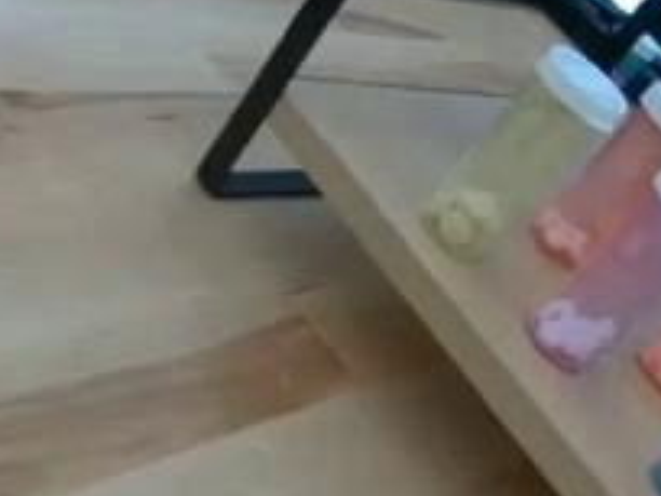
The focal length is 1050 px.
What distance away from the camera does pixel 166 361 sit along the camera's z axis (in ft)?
0.90

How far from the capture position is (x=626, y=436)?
0.30 meters

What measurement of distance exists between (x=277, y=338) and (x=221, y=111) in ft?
0.37

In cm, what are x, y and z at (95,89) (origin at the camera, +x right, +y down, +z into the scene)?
(-7.7, -5.1, 34.7)

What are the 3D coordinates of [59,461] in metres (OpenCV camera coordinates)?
(-0.061, 0.048, 0.230)

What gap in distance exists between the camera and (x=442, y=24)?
0.60 m

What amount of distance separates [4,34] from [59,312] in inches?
4.66

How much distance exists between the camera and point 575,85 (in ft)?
0.94

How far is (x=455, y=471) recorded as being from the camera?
311mm

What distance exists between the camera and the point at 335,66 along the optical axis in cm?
47.3

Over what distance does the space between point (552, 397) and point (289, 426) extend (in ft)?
0.24

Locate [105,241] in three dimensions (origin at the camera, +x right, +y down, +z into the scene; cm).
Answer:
(-6.4, -0.1, 29.4)

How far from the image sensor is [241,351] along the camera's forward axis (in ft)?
0.97

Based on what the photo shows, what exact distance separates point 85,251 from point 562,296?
0.447ft

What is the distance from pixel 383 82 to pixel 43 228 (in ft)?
0.80

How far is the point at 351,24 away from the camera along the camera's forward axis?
51.8 cm

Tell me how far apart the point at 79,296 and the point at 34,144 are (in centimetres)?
5.9

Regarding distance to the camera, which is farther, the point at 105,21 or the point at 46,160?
the point at 105,21

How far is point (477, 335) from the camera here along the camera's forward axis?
0.29 metres
